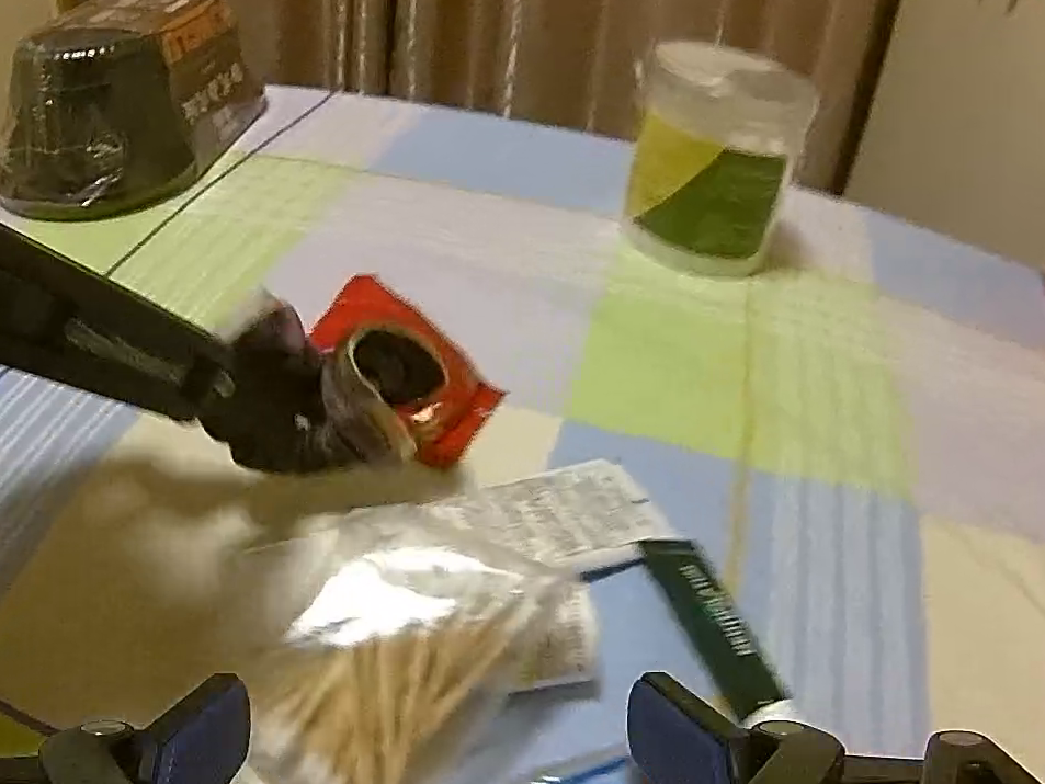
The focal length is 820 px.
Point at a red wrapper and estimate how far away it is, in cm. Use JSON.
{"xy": [441, 417], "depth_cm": 27.9}
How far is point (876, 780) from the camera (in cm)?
8.1
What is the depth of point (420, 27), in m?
1.221
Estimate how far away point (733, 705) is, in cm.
21.2
